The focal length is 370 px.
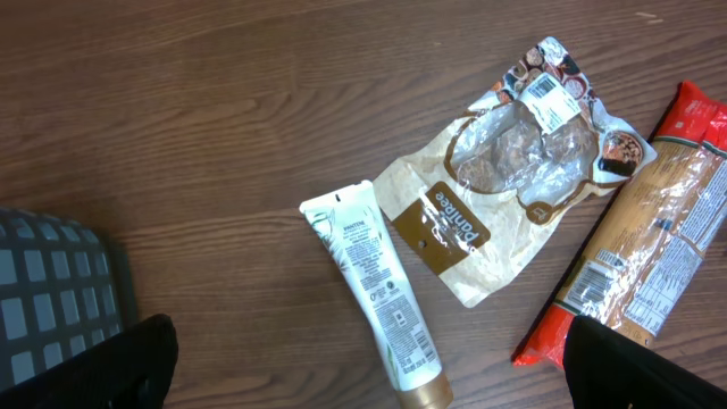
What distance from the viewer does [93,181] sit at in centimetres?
40.1

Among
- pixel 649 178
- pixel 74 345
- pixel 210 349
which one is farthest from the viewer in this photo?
pixel 210 349

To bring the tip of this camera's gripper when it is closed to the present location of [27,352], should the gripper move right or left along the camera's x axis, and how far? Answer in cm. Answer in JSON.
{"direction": "left", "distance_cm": 22.3}

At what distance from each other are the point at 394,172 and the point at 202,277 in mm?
225

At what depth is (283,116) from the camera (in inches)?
15.40

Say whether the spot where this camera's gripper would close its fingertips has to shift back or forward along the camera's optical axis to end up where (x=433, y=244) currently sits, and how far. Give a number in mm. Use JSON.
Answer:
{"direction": "forward", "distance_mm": 255}

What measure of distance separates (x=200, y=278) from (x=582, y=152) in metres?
0.393

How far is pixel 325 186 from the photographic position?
0.380 metres

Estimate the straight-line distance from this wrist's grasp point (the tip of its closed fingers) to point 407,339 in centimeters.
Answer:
23.7

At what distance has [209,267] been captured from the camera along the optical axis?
15.01 inches

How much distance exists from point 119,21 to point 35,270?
304mm

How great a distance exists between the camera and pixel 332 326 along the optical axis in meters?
0.365

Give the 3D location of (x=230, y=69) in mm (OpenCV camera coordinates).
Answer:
(-148, -149, 402)

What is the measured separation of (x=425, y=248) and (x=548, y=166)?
13.6 cm

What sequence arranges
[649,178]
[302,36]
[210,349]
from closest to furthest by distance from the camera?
[649,178]
[210,349]
[302,36]

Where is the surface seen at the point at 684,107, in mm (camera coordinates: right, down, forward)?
(296, -92, 339)

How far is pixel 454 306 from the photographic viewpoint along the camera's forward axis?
0.357 metres

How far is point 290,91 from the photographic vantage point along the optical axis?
393 mm

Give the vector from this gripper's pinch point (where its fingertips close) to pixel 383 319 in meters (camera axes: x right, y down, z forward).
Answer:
(0.016, 0.063, 0.220)

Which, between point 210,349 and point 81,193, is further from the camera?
point 81,193

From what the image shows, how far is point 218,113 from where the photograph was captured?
1.304 ft

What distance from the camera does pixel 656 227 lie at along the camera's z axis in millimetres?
315

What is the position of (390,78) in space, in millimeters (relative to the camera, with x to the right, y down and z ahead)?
(26, -133, 386)

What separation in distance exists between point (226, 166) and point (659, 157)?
1.372 feet

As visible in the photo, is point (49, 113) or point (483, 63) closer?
point (483, 63)

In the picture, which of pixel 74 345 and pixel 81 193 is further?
pixel 81 193

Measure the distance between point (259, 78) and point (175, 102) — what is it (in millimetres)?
97
